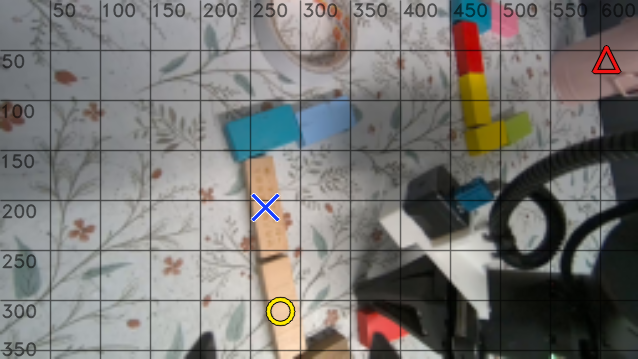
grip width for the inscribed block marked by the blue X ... 0.026 meters
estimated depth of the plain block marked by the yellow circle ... 0.232 meters
